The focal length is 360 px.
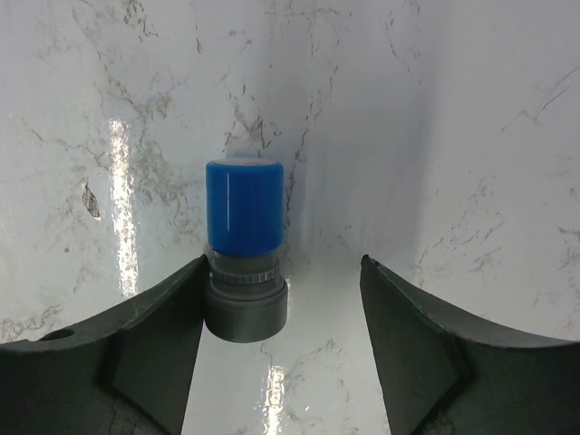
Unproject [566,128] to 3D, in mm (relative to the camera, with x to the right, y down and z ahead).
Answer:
(109, -35, 138)

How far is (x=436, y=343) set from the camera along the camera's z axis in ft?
0.240

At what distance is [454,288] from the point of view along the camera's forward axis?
0.160 metres

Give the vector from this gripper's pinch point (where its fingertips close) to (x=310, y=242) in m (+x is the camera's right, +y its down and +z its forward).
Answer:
(0.011, -0.010, 0.002)

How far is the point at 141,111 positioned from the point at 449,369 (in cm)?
12.8

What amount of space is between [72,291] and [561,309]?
22.5cm

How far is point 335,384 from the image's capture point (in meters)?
0.176

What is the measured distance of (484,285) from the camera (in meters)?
0.160

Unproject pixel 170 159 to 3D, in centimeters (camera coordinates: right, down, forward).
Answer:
(-4.6, -2.3, 13.8)

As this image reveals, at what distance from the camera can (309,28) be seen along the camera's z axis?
0.124m

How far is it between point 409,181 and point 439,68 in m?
0.043

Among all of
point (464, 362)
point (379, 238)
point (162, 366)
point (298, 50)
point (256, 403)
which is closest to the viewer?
point (464, 362)

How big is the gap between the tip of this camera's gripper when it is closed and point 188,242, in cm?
4.2

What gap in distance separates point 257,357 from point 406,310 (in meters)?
0.100

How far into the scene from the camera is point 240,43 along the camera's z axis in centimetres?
12.5

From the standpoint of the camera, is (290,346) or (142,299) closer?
(142,299)

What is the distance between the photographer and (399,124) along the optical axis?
136 mm

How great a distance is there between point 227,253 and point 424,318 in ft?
0.224

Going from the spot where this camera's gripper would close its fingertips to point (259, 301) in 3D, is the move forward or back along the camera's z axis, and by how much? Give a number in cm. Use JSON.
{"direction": "back", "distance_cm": 2.3}

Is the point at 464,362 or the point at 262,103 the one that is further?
the point at 262,103

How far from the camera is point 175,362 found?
10.6 cm

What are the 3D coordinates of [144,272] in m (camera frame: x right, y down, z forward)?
(-0.062, 0.024, 0.153)

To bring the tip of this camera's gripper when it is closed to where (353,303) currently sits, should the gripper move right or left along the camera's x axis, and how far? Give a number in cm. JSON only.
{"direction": "right", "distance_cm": 3.2}

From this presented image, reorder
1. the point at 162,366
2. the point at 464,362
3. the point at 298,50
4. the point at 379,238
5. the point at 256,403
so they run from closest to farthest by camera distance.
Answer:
1. the point at 464,362
2. the point at 162,366
3. the point at 298,50
4. the point at 379,238
5. the point at 256,403

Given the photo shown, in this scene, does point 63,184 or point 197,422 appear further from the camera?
point 197,422

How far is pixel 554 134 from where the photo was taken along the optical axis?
13.8 cm

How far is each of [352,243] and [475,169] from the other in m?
0.058
